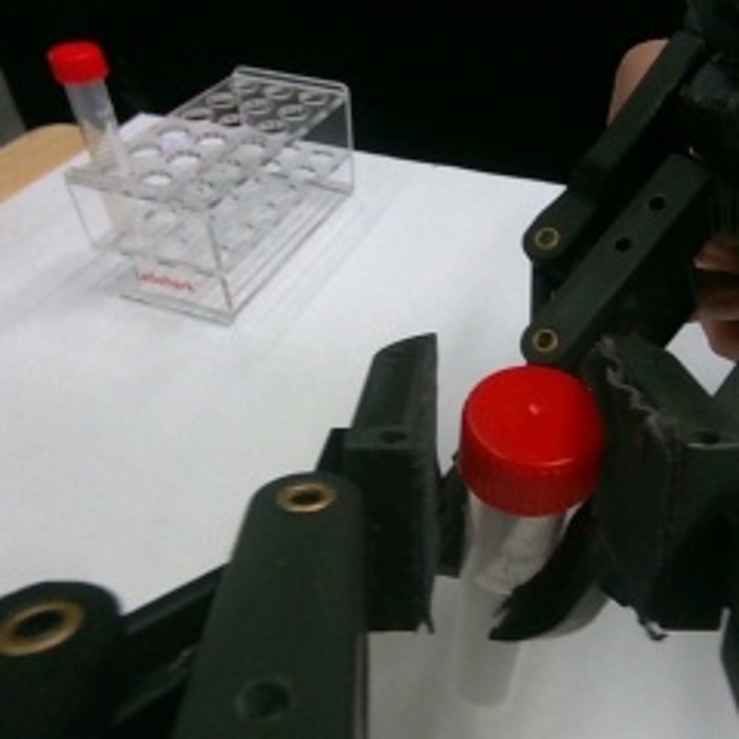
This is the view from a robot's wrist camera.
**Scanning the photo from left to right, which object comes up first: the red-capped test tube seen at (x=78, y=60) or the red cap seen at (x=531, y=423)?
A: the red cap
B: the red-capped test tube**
B

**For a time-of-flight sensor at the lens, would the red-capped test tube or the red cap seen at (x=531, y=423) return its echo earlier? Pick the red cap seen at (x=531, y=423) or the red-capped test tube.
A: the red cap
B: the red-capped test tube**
A

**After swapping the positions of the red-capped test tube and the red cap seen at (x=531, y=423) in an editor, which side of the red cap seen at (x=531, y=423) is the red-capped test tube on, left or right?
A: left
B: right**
B

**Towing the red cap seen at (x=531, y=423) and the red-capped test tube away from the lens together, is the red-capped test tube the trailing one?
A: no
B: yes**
A

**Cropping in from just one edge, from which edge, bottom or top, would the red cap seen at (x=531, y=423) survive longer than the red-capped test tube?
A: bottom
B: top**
B

